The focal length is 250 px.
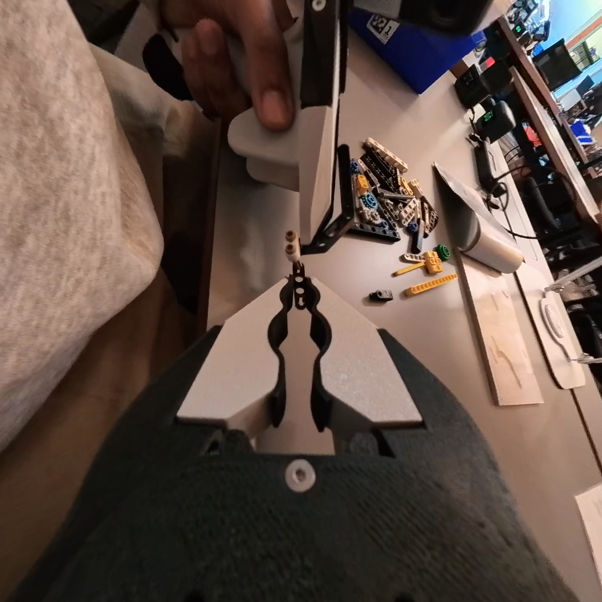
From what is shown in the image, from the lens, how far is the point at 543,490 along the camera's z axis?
273mm

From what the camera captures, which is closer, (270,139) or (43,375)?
(43,375)

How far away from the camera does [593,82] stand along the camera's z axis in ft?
13.963

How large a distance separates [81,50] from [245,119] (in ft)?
0.221

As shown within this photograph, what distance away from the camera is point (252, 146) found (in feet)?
0.446

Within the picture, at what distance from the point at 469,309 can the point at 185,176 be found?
337mm

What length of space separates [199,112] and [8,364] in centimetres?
24.6

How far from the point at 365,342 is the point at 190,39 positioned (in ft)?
0.612

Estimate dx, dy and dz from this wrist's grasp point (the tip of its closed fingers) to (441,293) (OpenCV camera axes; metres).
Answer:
(0.161, 0.005, 0.136)

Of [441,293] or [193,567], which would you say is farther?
[441,293]

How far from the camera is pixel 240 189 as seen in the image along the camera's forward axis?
17.9 centimetres

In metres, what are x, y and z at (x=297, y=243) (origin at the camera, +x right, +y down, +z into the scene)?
(-0.002, -0.031, 0.139)

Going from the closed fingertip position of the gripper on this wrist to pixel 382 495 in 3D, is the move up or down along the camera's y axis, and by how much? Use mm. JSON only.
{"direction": "down", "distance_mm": 51}

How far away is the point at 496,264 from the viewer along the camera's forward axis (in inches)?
14.41

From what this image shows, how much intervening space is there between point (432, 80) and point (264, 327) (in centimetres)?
57.1

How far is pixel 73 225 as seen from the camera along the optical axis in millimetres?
90

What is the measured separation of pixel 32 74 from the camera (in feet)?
0.248

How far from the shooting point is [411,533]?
4.3 cm

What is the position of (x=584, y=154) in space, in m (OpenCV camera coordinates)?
(2.877, -1.489, 2.565)

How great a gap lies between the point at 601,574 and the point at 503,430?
0.686ft

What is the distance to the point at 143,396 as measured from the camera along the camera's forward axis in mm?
69

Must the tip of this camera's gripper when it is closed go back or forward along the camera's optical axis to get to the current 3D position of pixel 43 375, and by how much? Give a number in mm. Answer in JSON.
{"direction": "back", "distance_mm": 60}

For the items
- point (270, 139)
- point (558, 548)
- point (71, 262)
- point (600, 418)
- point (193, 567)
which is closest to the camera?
point (193, 567)

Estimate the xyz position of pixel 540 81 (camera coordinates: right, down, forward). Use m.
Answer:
(1.716, -1.576, 1.810)

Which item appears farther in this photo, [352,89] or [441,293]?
[352,89]

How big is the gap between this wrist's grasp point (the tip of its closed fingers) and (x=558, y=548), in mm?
383

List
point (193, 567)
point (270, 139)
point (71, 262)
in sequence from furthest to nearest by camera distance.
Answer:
point (270, 139) → point (71, 262) → point (193, 567)
